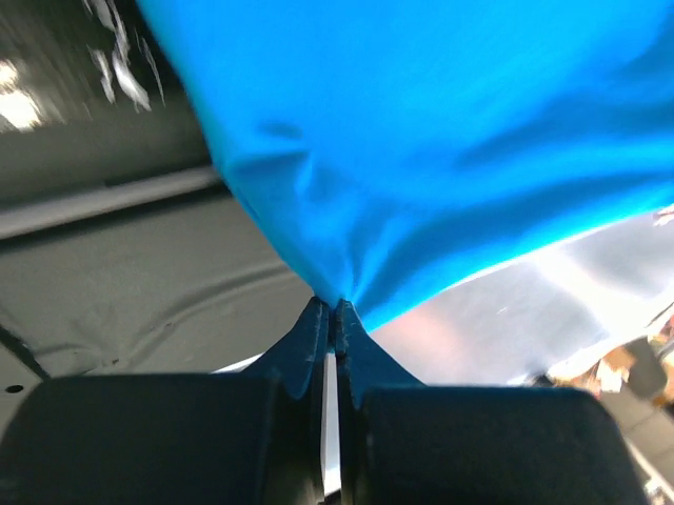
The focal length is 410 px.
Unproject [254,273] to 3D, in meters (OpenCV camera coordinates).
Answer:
(-0.041, 0.008, 0.198)

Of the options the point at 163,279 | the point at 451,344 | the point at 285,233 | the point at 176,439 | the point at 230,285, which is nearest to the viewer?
the point at 176,439

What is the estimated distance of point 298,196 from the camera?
0.152 metres

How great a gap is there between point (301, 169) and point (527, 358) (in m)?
0.520

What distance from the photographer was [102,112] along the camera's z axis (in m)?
0.123

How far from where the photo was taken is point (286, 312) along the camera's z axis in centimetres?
23.1

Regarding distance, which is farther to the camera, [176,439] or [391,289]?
[391,289]

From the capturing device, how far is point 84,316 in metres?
0.170

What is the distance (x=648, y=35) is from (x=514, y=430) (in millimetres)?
237

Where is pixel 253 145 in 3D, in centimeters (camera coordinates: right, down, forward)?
(-2.9, -3.8, 13.9)

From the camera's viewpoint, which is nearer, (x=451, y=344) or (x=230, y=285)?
(x=230, y=285)

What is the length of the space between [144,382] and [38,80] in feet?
0.385

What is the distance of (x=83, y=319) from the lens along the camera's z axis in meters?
0.171

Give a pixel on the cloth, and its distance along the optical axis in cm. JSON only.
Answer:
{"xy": [421, 138], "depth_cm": 17.5}

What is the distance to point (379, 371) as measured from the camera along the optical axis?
0.271 feet

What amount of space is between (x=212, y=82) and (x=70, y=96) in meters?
0.040

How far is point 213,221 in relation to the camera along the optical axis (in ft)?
0.550

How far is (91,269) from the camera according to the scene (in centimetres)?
15.7
